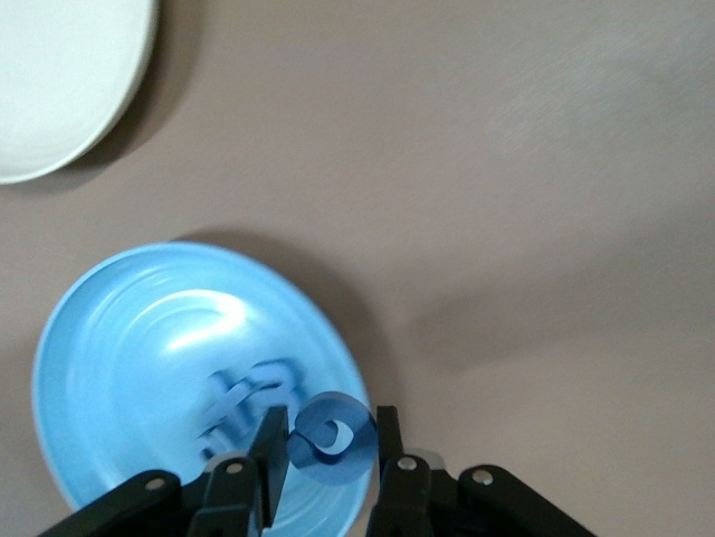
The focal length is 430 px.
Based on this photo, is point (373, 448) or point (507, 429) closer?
point (373, 448)

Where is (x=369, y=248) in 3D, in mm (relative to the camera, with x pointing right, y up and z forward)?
(5, 11, 230)

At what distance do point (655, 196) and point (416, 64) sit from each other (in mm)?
131

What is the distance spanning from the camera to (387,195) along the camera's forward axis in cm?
22.5

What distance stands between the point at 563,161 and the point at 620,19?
0.215 feet

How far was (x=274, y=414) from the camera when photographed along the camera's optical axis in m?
0.151

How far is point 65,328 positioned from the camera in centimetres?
24.6

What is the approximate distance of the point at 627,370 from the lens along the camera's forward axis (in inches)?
8.54

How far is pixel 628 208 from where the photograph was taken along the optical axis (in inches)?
8.09

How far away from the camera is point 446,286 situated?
22.6 cm

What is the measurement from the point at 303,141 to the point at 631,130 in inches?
6.27

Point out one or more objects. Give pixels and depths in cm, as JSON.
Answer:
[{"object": "blue letter", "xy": [332, 437], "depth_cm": 15.5}]

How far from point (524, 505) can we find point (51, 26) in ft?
1.042

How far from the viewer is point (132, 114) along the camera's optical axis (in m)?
0.242

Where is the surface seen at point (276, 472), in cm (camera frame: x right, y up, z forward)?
(-2.6, -6.4, 13.5)

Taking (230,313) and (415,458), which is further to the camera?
(230,313)

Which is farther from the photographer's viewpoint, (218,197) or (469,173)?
(218,197)

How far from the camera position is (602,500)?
0.229 m
